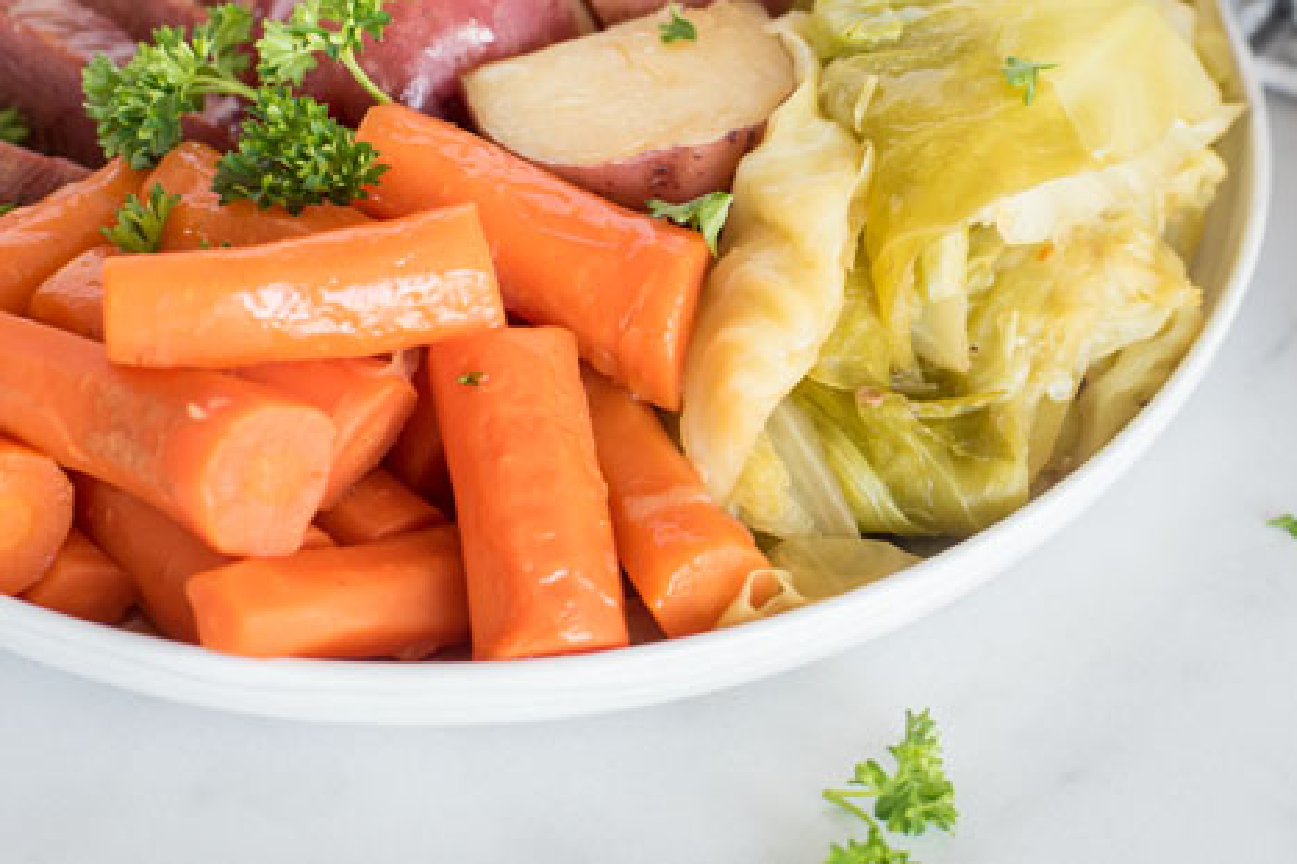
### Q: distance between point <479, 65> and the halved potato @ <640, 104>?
3.3 centimeters

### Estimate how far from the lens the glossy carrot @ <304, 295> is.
37.5 centimeters

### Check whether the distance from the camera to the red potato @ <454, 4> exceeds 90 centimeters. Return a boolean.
false

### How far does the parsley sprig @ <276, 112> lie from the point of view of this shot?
39.7 centimeters

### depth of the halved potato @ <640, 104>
42.2 centimeters

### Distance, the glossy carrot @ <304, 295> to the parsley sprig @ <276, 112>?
4.0 centimeters

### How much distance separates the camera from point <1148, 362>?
42.6 centimeters

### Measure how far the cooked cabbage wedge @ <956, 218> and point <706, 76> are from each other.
5.8 centimeters

